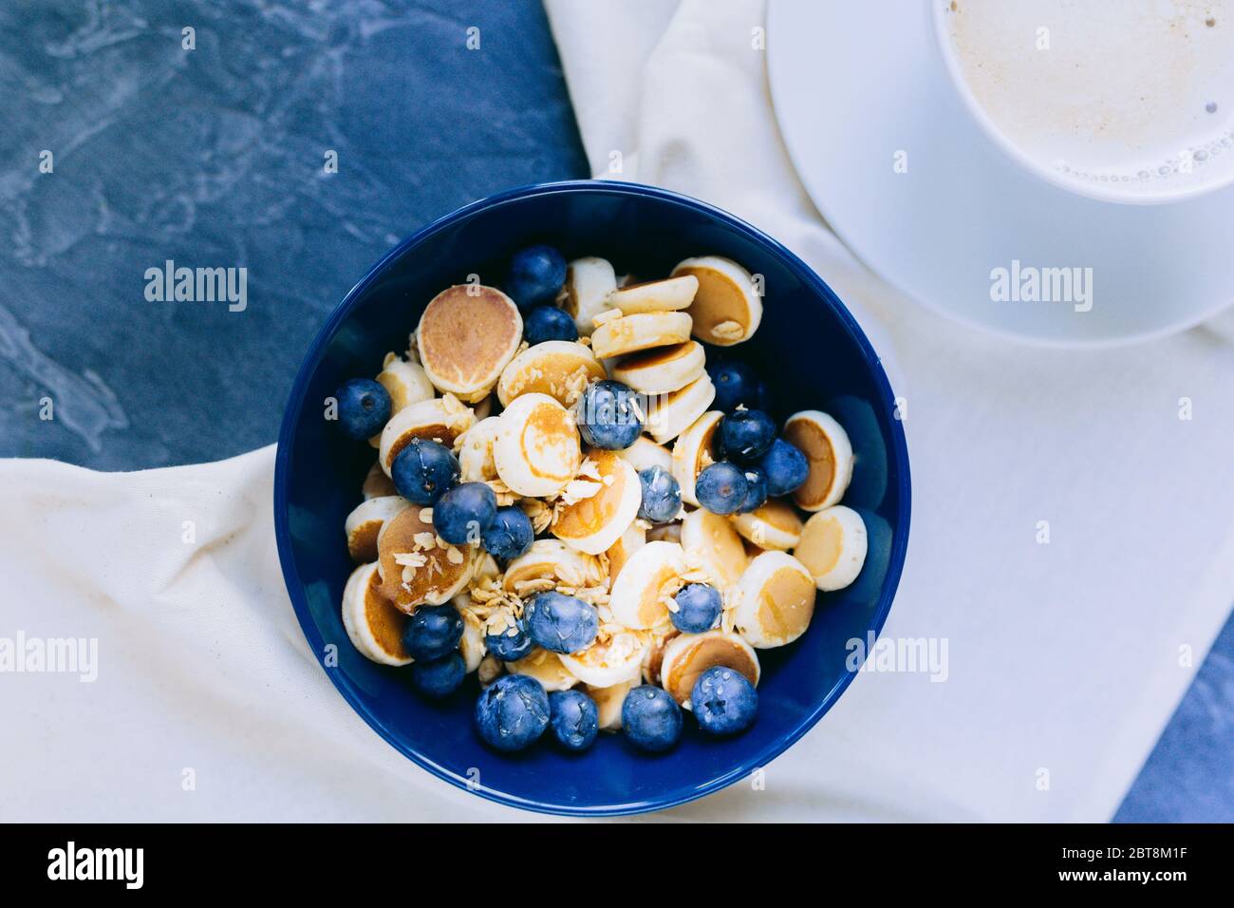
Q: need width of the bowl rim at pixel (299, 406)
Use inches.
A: I'd say 5.6 inches.
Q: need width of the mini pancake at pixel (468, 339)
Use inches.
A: I'd say 1.0 inches.
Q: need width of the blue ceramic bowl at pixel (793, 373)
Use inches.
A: I'd say 5.7 inches.
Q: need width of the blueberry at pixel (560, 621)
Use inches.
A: I'd say 0.7 inches.
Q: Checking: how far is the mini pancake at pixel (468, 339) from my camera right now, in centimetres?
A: 38.9 centimetres.
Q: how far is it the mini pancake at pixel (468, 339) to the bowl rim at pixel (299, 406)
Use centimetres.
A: Approximately 4.3 centimetres.
